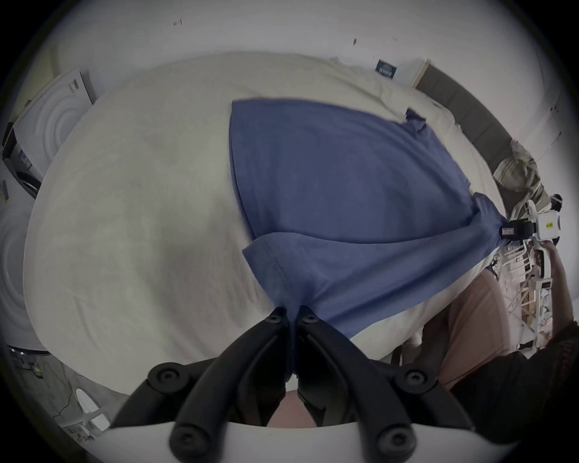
Compare the depth of pixel 158,288 and pixel 371,165. Which is farther?
pixel 371,165
Camera distance of pixel 250,86 in centimeters?
29.3 cm
Check which of pixel 160,289 and pixel 327,89 is farther from the camera.
pixel 327,89
If I'm looking through this camera, how far away is pixel 291,205 in centimeters?
18.5 cm
